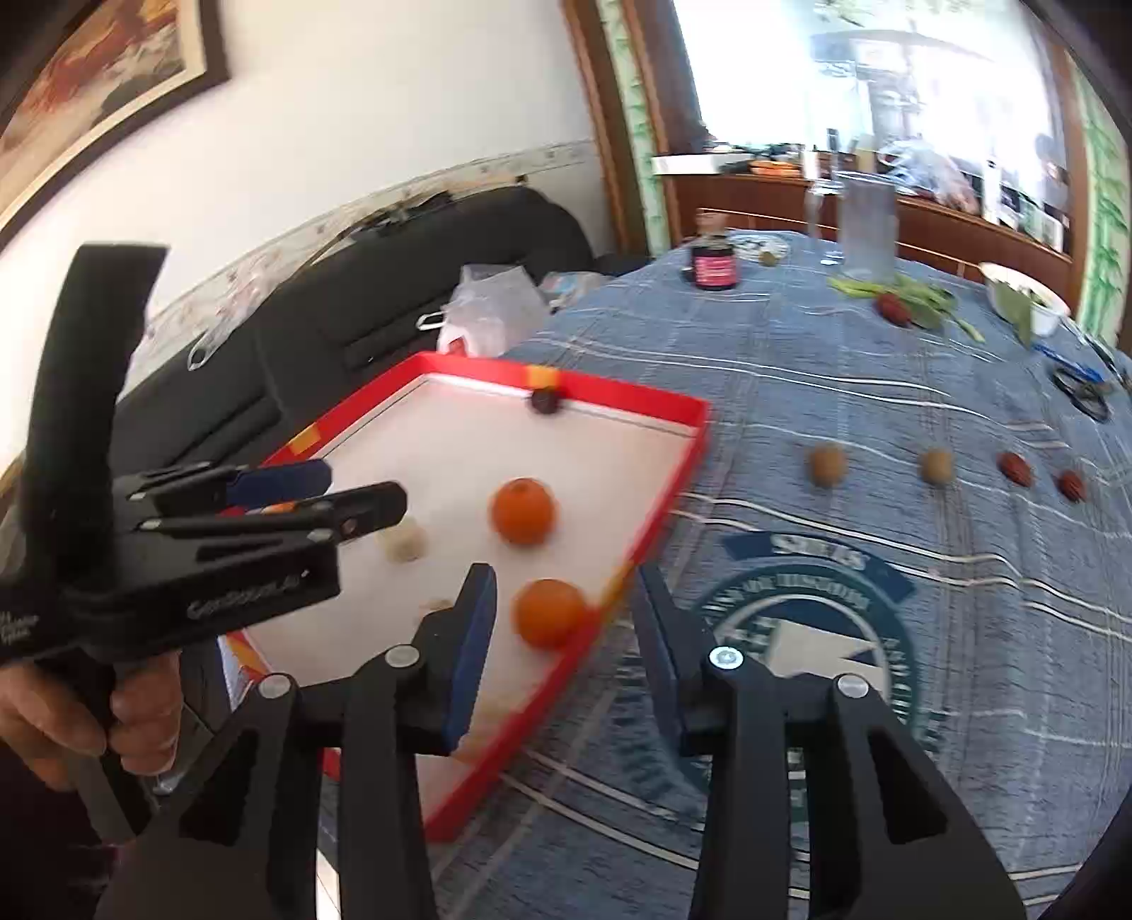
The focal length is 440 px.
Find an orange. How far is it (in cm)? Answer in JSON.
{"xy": [549, 613], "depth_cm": 16.0}
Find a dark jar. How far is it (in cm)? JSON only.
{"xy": [715, 269], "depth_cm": 44.2}
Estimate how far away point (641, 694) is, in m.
0.156
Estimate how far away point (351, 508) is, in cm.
14.4
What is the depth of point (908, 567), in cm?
16.2
